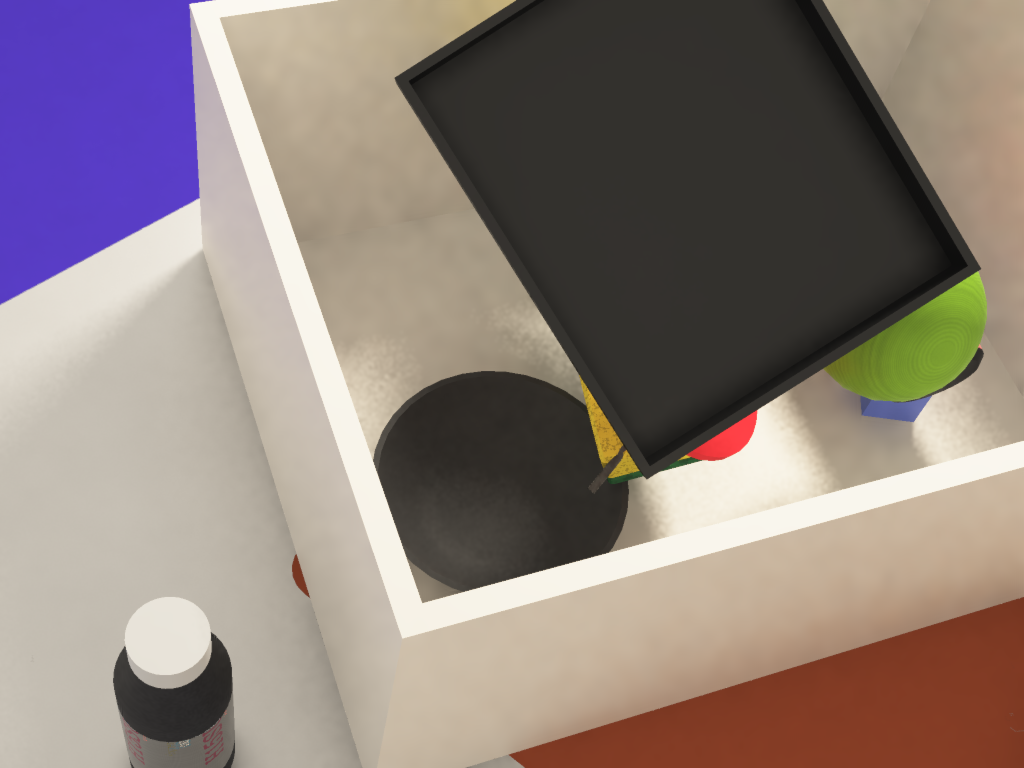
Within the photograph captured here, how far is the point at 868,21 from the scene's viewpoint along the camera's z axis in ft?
2.628

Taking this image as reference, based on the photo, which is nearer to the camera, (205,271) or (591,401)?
(591,401)

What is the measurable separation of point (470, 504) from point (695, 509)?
0.111m

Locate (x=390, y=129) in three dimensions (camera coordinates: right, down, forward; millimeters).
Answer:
(-59, -124, 741)

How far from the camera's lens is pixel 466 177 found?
0.585 metres

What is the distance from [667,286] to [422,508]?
0.175m

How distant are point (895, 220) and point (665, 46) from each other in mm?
116

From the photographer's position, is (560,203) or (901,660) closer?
(560,203)

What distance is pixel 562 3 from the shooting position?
1.967 feet

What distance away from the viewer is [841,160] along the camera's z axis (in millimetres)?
610

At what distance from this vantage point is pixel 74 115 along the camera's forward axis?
1.787 metres

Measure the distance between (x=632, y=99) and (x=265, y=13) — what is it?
166mm

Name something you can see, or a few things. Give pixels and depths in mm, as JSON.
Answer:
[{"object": "tray", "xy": [688, 198], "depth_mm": 609}, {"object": "bowl", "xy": [496, 480], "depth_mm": 728}]

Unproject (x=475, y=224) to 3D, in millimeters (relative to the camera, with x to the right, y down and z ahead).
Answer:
(-20, -86, 815)

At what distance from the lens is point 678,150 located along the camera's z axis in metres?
0.607

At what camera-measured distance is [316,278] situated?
78.1 centimetres

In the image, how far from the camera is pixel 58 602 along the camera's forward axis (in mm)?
672

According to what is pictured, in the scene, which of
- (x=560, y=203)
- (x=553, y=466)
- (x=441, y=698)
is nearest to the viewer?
(x=441, y=698)
